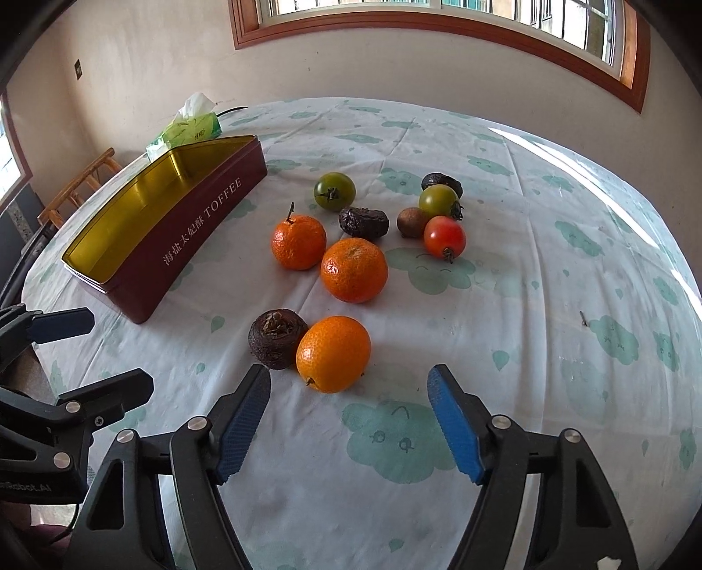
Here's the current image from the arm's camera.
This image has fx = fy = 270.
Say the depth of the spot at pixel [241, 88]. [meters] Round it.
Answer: About 0.82 meters.
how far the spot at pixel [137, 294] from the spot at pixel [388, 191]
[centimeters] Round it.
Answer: About 24 centimeters.
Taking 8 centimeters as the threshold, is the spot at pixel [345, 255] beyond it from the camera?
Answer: Yes.
